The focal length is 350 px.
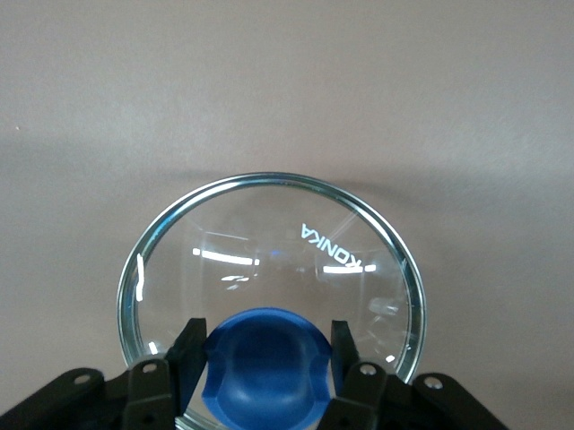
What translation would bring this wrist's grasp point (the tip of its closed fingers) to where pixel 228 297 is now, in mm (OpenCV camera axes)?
(-41, 3, 123)

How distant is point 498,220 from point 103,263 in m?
0.327

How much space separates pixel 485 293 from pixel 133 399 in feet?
0.927

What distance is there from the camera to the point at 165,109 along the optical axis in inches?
10.57

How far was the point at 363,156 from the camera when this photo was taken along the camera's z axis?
10.69 inches

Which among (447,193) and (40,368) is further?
(40,368)

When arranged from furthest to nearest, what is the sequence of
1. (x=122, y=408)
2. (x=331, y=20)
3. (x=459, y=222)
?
1. (x=459, y=222)
2. (x=331, y=20)
3. (x=122, y=408)

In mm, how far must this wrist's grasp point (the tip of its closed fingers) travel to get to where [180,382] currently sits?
50

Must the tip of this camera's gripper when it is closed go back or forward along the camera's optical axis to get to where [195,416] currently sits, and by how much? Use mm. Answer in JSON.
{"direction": "forward", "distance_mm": 44}

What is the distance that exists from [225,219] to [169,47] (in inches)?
5.37

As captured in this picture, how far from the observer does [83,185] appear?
11.02 inches

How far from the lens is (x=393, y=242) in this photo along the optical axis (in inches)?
7.75

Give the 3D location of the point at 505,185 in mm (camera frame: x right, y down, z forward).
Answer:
(171, -26, 273)

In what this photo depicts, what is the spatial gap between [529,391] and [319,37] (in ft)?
1.134

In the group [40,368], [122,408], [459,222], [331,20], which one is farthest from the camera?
[40,368]

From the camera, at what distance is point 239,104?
267mm

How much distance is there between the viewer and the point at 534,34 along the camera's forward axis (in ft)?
0.833

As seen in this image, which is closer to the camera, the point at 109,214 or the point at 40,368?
the point at 109,214

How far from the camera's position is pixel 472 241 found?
281mm

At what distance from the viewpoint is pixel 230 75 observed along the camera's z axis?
0.864 ft

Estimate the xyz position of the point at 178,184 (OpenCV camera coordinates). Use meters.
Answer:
(-0.090, -0.027, 0.278)

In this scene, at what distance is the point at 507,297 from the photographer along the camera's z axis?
0.288 meters

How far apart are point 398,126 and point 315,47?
8.7 cm

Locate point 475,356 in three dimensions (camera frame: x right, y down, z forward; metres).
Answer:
(0.161, 0.120, 0.298)

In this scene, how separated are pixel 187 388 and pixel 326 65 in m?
0.231

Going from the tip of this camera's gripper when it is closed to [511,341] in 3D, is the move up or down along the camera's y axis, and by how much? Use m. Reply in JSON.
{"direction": "down", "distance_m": 0.043}

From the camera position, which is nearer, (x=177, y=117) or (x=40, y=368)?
(x=177, y=117)
